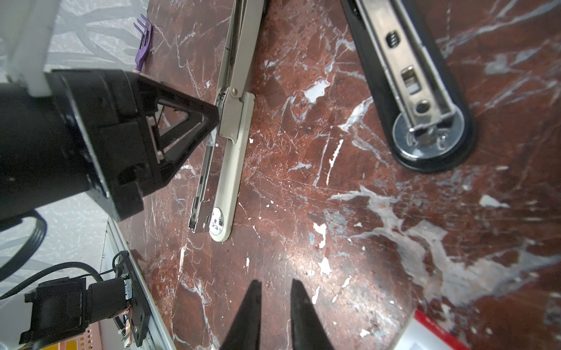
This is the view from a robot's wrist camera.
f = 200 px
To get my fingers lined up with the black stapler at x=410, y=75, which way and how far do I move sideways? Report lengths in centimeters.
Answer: 6.6 cm right
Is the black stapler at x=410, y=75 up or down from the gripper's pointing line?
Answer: up
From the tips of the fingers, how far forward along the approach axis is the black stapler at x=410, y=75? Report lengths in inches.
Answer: 1.6 in
